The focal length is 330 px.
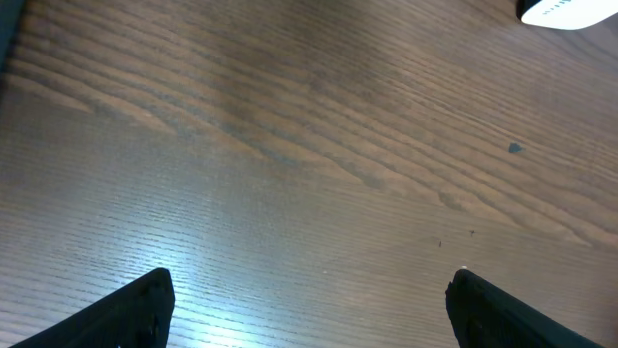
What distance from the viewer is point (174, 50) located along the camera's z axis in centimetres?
24.9

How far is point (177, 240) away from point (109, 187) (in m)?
0.064

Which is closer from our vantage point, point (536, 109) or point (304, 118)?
point (304, 118)

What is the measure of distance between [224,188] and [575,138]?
1.225ft

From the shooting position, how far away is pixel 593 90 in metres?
0.354

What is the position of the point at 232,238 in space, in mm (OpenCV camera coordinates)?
(-63, 53, 267)

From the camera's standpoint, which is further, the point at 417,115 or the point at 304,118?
the point at 417,115

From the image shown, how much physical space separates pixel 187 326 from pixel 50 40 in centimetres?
23.8

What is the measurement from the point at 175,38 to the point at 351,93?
149 millimetres

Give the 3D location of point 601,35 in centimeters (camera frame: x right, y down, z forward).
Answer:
(32.0, -15.2, 35.3)

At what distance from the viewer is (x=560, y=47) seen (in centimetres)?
34.0

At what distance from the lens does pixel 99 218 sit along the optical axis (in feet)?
0.794

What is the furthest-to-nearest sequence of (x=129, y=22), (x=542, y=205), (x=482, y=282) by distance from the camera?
(x=542, y=205), (x=129, y=22), (x=482, y=282)

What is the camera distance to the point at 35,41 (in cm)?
22.6

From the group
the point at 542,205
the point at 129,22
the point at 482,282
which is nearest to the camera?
the point at 482,282

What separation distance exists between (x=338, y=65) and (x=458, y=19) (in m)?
0.132

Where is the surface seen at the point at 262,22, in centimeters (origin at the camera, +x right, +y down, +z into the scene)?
(-3.8, -12.4, 26.4)

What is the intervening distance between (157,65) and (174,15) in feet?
0.134

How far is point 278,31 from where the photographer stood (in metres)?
0.267

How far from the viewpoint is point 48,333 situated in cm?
6.1

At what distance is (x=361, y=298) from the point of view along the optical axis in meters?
0.298

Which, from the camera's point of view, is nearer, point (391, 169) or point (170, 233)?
point (170, 233)

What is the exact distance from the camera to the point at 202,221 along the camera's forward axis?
0.260 meters
